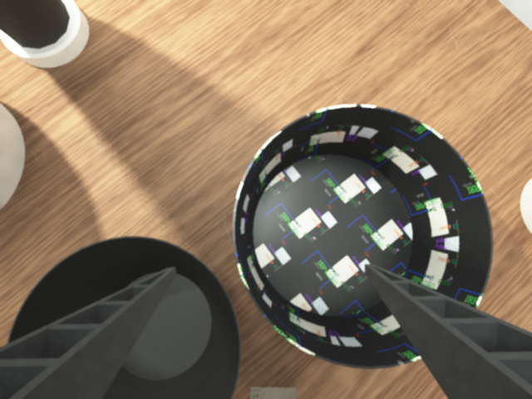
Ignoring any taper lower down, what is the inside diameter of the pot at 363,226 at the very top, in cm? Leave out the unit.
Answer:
20.0
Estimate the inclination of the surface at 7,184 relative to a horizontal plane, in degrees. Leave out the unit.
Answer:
77
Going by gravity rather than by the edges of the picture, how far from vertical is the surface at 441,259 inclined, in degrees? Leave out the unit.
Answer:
9
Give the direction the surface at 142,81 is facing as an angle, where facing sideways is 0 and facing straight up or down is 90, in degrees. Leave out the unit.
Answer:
90
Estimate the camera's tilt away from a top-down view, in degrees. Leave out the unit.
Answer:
9
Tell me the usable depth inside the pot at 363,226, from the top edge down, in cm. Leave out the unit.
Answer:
8.8
